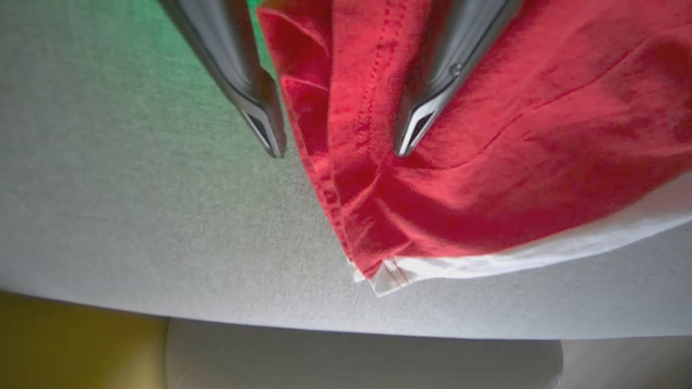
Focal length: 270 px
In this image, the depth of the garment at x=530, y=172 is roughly 13.5 cm.
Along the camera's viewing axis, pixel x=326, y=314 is 18.2 cm out.
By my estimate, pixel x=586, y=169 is 13.4 cm from the camera.
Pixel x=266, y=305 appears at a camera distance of 16.8 cm.
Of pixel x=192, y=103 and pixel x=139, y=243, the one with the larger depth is pixel x=139, y=243.
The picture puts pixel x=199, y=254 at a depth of 13.7 cm.
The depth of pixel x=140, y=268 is 13.9 cm.
